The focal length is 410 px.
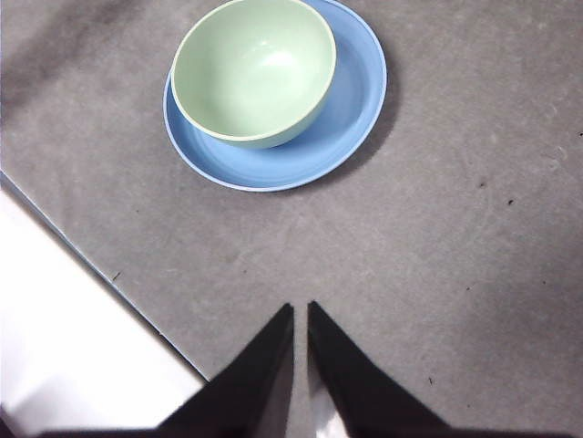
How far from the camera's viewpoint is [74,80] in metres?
0.435

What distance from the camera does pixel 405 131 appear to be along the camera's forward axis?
0.355 metres

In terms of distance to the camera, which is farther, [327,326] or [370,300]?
[370,300]

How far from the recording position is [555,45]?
1.173ft

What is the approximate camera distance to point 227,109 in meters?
0.375

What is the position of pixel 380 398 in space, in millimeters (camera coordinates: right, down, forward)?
(14, 32, 73)

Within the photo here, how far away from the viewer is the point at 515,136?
1.109ft

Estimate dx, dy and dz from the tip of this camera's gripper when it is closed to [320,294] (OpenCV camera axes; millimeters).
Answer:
(16, 31, 201)

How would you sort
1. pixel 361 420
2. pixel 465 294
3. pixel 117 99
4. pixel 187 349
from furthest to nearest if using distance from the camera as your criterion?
pixel 117 99 > pixel 187 349 > pixel 465 294 > pixel 361 420

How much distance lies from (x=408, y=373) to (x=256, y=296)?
0.128 m

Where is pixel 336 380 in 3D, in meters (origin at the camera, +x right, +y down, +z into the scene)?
(0.007, 0.031, 0.078)

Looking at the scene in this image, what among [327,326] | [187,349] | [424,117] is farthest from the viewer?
[424,117]

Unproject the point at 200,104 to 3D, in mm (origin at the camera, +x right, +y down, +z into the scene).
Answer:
(-85, -98, 356)

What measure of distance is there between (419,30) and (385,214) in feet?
0.604

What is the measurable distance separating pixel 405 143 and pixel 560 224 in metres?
0.132

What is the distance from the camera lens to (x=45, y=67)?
44.8 centimetres

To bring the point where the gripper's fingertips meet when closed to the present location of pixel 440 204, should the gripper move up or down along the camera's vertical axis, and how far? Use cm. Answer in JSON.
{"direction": "up", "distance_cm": 4.0}

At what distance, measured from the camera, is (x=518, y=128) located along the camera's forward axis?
34.0 cm

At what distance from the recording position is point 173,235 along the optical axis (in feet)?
1.186

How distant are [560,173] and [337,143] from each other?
177mm

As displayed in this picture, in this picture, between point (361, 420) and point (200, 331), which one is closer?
point (361, 420)

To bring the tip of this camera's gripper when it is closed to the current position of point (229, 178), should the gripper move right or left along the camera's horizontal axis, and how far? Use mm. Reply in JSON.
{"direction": "left", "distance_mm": 61}

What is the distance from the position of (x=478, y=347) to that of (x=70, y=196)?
375 millimetres

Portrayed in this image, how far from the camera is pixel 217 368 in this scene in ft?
1.051

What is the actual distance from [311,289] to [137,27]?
1.117ft

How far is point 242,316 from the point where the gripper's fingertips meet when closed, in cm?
21.7

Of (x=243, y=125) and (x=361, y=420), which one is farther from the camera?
(x=243, y=125)
